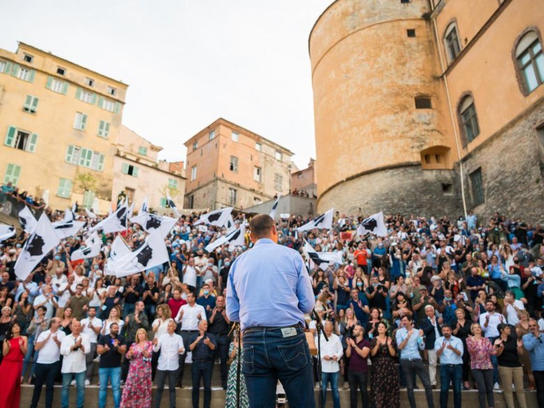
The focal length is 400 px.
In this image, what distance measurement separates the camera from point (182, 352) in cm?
892

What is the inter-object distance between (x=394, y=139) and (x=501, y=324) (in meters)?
19.2

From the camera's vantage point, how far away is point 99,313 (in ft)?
35.8

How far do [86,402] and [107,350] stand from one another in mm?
1414

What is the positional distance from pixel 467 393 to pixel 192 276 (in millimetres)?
8218

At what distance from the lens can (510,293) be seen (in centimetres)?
1009

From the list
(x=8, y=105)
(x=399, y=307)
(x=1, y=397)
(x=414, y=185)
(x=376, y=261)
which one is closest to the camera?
(x=1, y=397)

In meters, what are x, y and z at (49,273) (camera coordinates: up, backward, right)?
(-2.43, -13.88, -7.73)

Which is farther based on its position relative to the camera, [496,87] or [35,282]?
[496,87]

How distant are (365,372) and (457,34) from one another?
2443 centimetres

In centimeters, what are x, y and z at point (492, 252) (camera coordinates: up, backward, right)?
(-169, -1402, 774)

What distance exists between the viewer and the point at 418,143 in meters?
26.2

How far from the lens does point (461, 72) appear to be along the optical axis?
24953 mm

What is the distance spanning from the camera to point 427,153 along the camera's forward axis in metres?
26.9

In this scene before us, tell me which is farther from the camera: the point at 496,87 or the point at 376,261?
the point at 496,87

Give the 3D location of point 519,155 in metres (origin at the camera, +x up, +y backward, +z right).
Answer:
(2.37, -19.36, 12.01)

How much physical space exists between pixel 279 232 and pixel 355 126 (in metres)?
12.8

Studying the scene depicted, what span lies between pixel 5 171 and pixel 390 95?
2876 centimetres

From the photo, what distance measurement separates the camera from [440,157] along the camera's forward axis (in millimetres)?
27078

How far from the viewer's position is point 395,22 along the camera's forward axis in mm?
29078

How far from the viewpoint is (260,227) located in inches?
129

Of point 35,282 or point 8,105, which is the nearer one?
point 35,282

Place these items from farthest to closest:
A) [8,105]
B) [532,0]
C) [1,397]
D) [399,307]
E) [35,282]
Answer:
[8,105] > [532,0] > [35,282] > [399,307] > [1,397]
